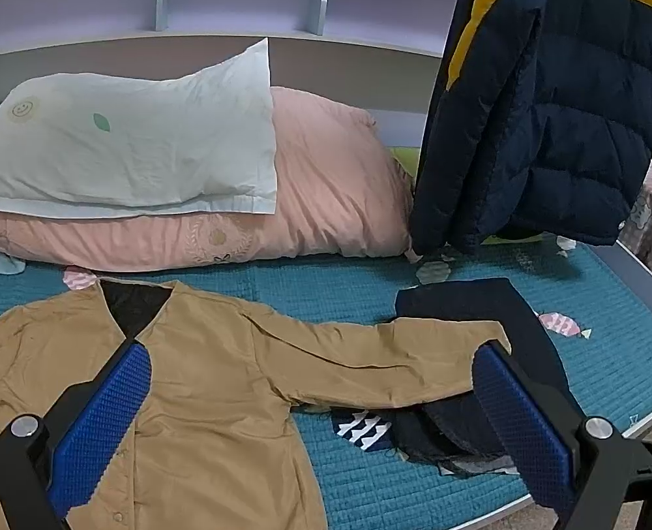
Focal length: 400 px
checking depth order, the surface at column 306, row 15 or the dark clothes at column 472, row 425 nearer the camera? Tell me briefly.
The closer one is the dark clothes at column 472, row 425.
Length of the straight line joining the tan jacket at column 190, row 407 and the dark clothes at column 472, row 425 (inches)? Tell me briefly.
15.2 in or so.
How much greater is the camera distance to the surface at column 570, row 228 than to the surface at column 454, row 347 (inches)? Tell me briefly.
It's 7.4 in farther away.
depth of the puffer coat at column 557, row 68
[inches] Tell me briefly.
The camera is 21.6 in from the puffer coat at column 557, row 68.
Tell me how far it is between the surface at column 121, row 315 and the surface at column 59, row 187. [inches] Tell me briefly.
Around 10.8 in.
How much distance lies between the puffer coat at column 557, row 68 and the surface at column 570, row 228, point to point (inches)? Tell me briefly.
~14.3 in
